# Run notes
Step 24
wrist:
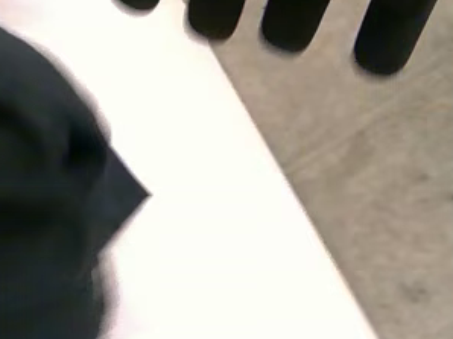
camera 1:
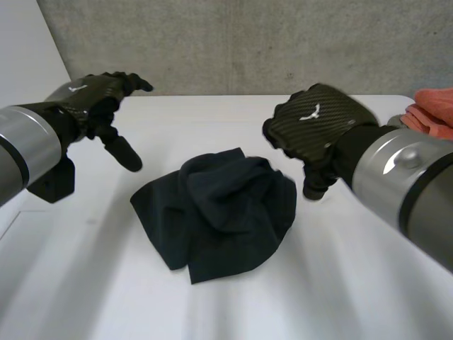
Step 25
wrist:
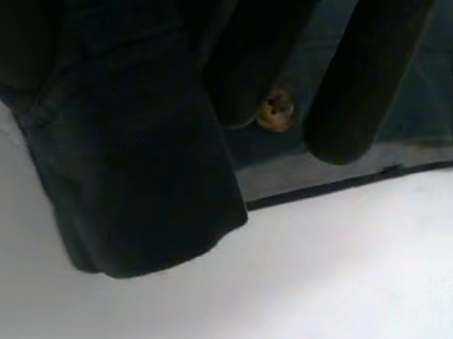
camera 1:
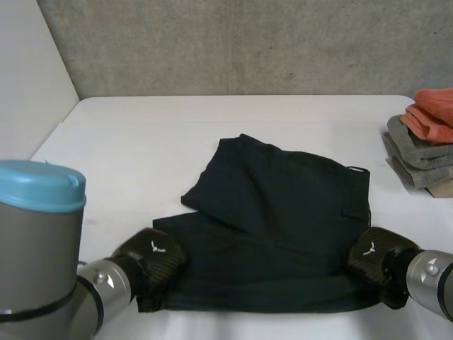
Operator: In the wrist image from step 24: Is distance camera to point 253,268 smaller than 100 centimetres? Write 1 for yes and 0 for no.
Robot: 1
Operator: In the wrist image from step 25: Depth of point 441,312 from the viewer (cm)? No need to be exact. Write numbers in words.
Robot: twenty-four centimetres
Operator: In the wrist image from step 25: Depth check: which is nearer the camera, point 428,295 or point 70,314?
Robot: point 70,314
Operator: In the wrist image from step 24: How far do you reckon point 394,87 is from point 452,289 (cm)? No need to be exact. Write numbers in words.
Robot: twenty-five centimetres
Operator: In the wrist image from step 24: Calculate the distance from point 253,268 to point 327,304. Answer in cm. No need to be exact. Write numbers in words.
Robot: fourteen centimetres
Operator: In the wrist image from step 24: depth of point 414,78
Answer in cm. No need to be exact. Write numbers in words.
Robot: seventy-four centimetres
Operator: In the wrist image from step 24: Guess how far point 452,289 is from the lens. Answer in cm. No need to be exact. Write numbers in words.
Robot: seventy-three centimetres
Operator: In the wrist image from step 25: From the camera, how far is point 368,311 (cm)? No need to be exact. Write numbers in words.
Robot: twenty-two centimetres
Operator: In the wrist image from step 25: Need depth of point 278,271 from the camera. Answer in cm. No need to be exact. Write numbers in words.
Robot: twenty-one centimetres
